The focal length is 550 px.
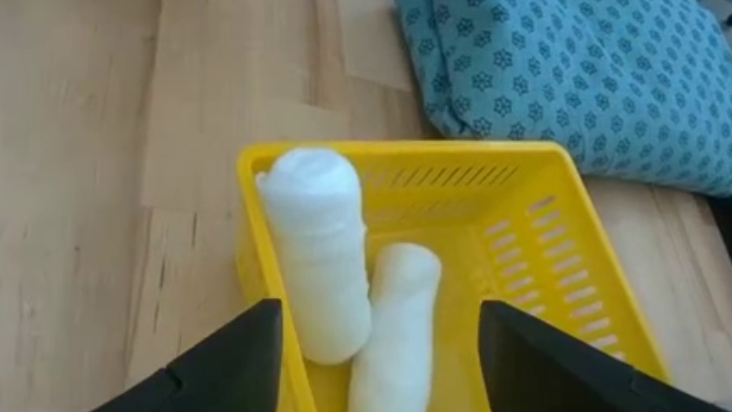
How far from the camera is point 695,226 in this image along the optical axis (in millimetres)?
385

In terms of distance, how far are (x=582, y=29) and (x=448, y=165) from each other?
15.6cm

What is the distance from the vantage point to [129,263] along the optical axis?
0.189 meters

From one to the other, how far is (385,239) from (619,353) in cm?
10.3

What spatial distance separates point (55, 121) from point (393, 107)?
0.527 ft

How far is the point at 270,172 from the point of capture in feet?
0.549

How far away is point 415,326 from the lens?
200mm

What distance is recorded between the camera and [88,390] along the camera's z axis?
0.543 feet

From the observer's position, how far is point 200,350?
0.260ft

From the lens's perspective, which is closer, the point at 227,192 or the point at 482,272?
the point at 227,192

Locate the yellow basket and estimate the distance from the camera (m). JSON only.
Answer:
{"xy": [482, 256], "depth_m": 0.267}

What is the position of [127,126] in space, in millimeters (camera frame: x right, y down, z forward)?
(-94, -31, 213)

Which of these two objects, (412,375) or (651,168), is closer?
(412,375)

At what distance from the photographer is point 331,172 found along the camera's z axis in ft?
0.555

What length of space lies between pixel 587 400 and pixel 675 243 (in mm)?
341

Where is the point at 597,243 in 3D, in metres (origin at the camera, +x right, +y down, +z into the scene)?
(0.093, 0.015, 0.226)

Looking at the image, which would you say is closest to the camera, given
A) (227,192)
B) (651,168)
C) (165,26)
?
(227,192)

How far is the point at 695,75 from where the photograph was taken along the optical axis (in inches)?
13.85
